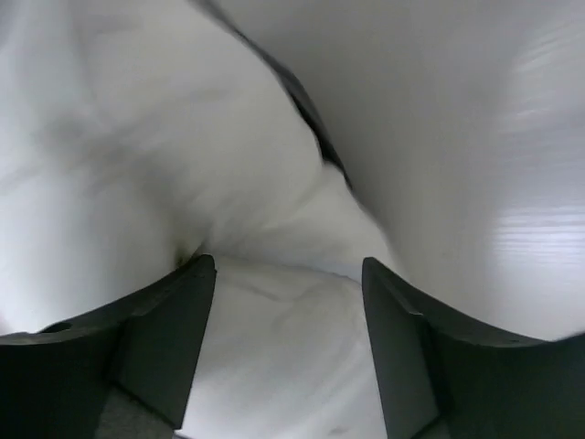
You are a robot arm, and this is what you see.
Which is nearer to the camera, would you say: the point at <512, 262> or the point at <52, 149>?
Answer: The point at <52, 149> is closest.
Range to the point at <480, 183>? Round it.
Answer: Approximately 8 inches.
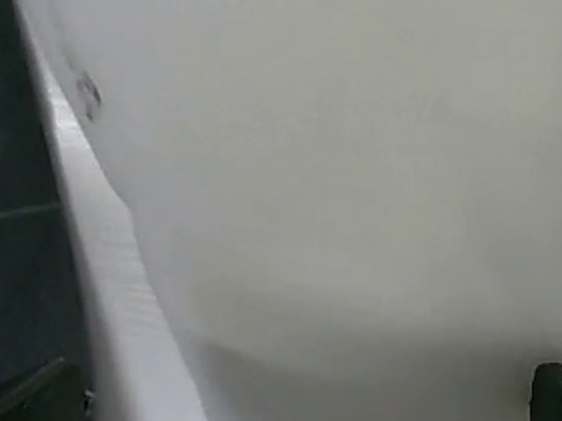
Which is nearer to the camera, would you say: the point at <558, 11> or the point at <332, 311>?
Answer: The point at <558, 11> is closest.
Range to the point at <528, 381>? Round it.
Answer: Approximately 6 inches.
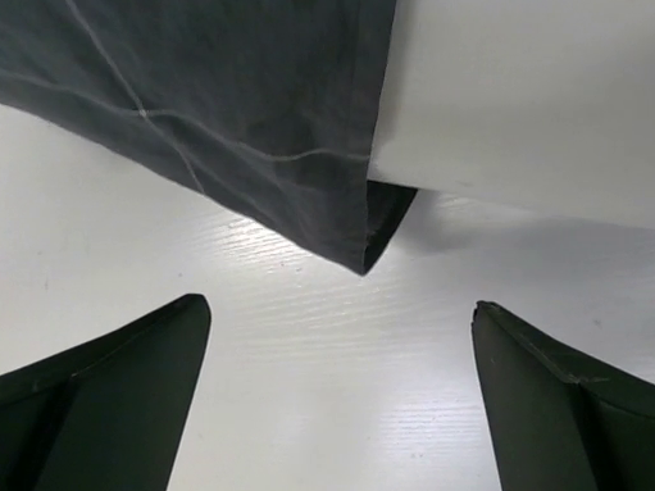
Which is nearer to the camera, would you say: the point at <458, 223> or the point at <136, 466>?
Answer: The point at <136, 466> is closest.
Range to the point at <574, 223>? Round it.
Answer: Approximately 11 inches.
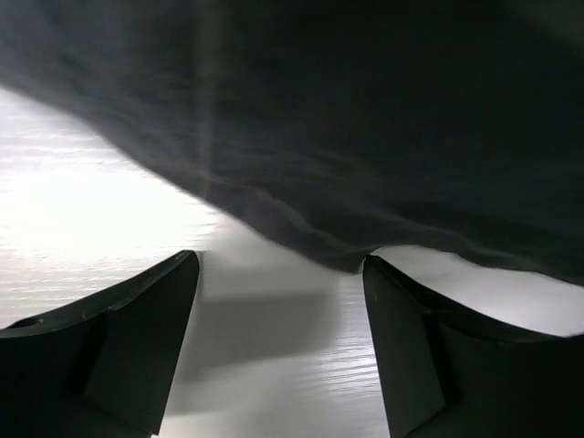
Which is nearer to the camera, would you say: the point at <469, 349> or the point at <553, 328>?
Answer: The point at <469, 349> is closest.
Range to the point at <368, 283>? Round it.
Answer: Approximately 6 inches.
